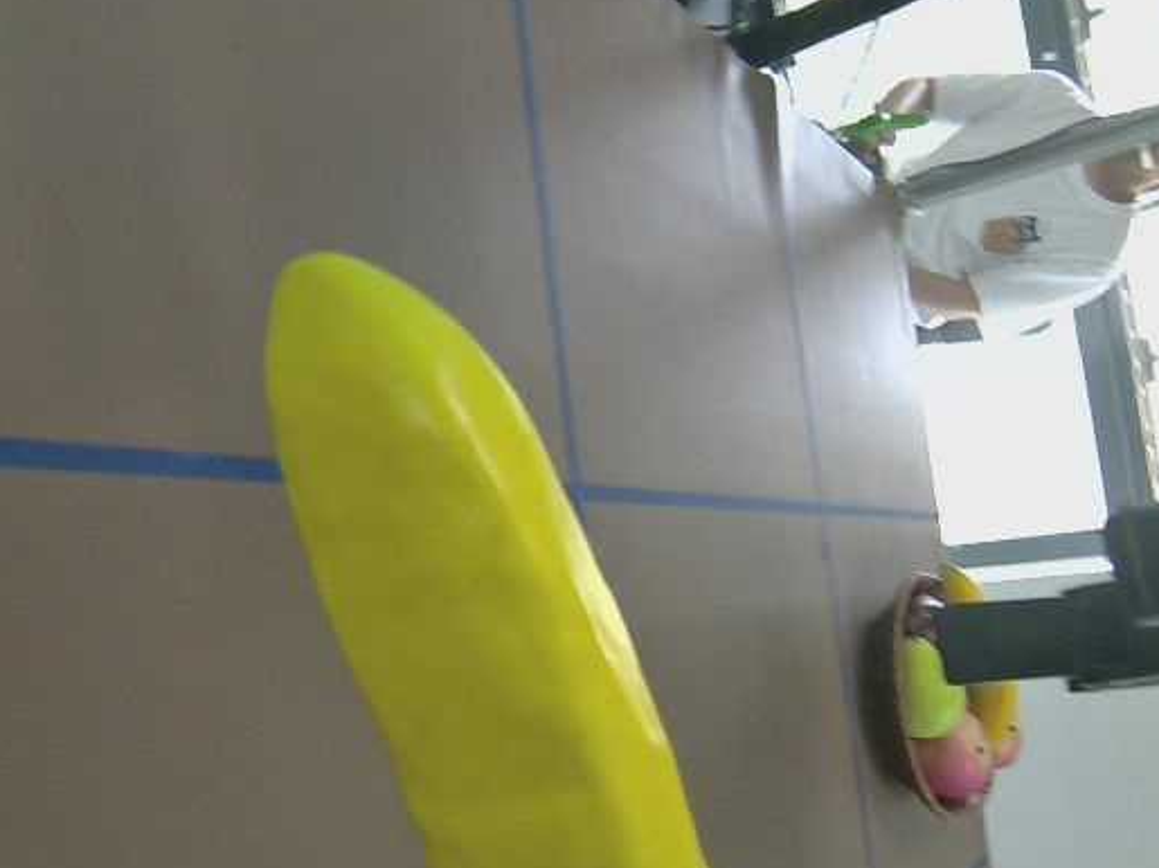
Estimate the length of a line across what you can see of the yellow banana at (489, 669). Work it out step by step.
Real span: about 3.9 cm
Endpoints: (372, 710), (621, 625)
Span in the image = sqrt((621 - 372)^2 + (710 - 625)^2) = 263 px
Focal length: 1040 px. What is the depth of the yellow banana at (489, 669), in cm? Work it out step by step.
Depth = focal length * real span / span in the image = 1040 * 3.9 / 263 = 15.4 cm
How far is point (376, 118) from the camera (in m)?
0.512
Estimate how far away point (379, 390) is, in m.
0.148
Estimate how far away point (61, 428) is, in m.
0.358
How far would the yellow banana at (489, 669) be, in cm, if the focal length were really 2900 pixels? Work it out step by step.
Depth = focal length * real span / span in the image = 2900 * 3.9 / 263 = 43.0 cm
